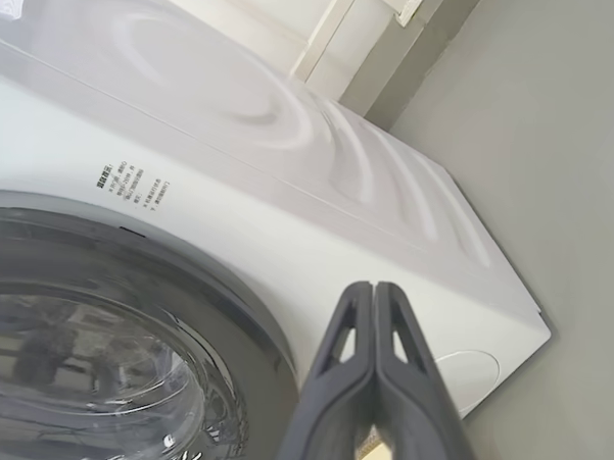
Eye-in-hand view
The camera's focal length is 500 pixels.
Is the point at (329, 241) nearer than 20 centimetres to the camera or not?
nope
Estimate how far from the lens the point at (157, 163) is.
About 35.9 centimetres from the camera.
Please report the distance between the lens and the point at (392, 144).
It's about 70.5 centimetres away.
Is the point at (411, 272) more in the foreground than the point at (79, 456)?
yep
